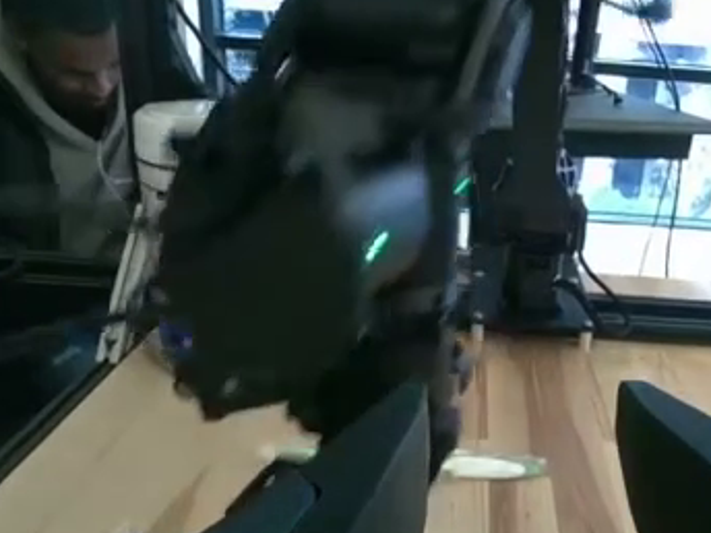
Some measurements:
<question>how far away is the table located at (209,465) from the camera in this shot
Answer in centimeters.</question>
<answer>47.2 cm</answer>
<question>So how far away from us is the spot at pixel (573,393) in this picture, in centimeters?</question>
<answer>54.6 cm</answer>
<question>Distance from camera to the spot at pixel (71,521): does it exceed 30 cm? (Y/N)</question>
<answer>Y</answer>
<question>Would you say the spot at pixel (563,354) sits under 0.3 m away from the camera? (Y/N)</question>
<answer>N</answer>
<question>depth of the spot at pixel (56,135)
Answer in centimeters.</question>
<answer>109.5 cm</answer>
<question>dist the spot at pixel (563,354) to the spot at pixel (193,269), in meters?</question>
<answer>0.479 m</answer>
